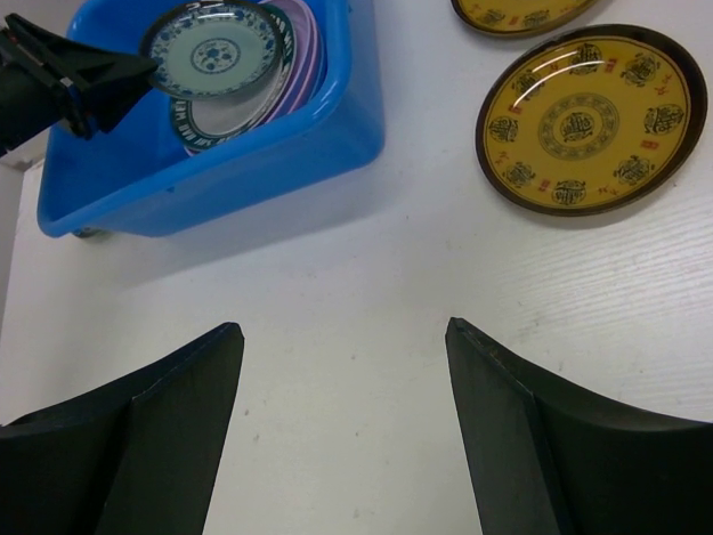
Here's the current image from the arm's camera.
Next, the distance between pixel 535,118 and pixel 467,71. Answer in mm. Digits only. 85
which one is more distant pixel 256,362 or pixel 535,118 pixel 256,362
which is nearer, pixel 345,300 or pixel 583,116 pixel 583,116
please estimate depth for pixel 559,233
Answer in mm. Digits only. 326
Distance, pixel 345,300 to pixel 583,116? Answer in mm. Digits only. 240
